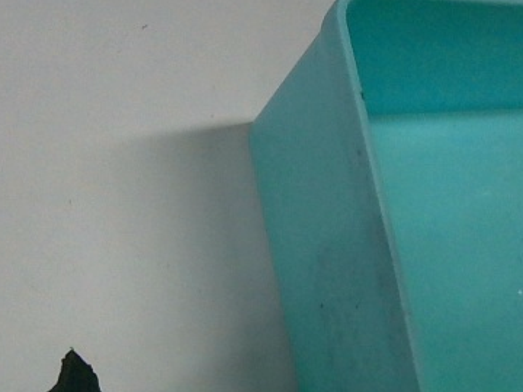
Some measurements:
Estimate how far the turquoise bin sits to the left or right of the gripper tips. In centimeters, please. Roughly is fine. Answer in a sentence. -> The horizontal offset in the image from the tool tip to the turquoise bin is 10 cm right.
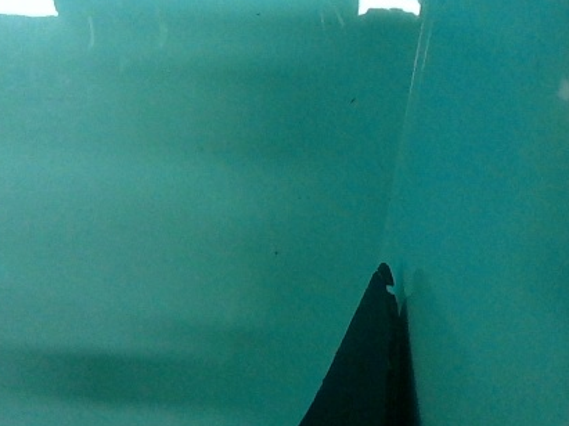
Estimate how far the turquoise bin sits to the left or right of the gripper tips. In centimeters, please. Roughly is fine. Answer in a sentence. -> The horizontal offset in the image from the tool tip to the turquoise bin is 4 cm left.
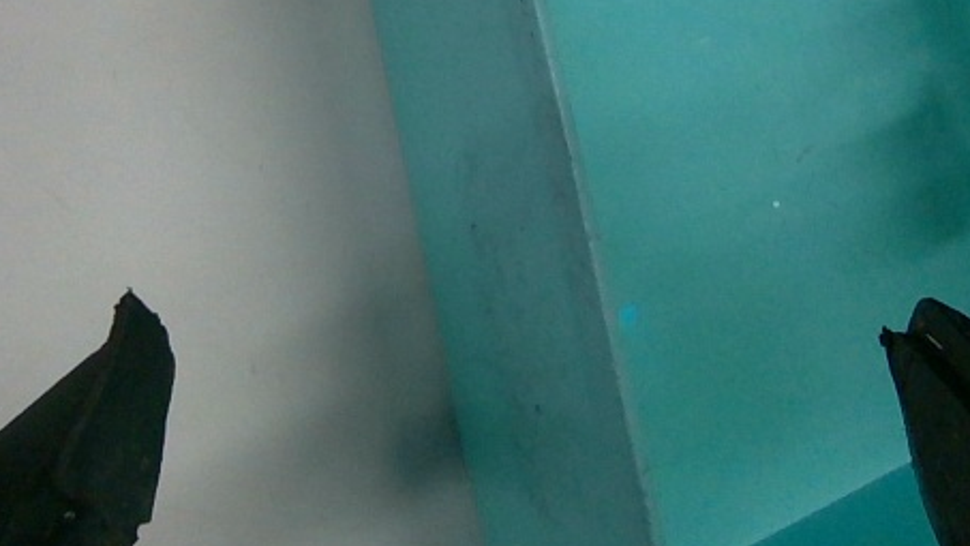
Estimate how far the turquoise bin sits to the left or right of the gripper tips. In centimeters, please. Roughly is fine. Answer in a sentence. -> The horizontal offset in the image from the tool tip to the turquoise bin is 9 cm right.
